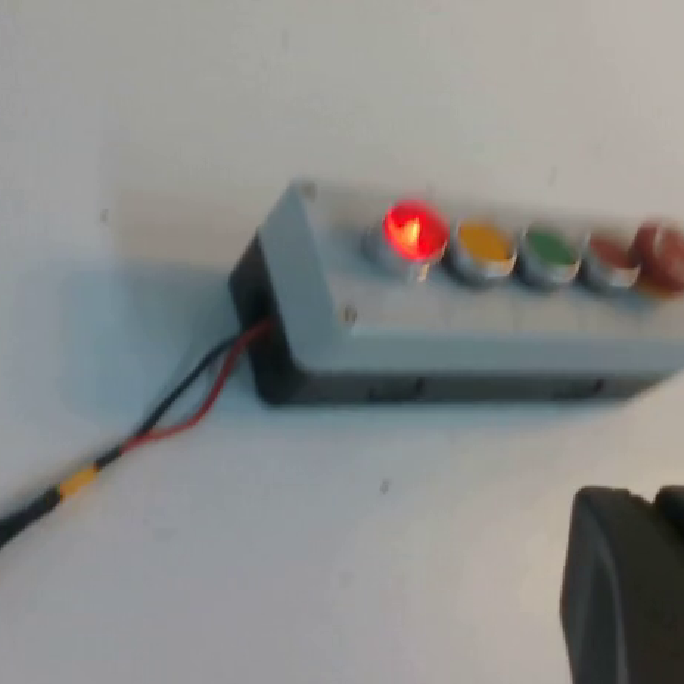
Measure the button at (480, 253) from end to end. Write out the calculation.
Real size ≈ 2.6 cm
Opposite edges: (452, 243), (514, 266)
Size in pixels = sqrt((514 - 452)^2 + (266 - 243)^2) = 66 px
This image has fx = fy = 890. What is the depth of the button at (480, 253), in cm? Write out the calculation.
Depth = focal length * real size / size in pixels = 890 * 2.6 / 66 = 35.1 cm
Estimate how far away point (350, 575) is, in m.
0.322
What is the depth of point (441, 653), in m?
0.322
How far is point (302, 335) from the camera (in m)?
0.318
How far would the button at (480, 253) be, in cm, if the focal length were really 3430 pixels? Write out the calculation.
Depth = focal length * real size / size in pixels = 3430 * 2.6 / 66 = 135.1 cm
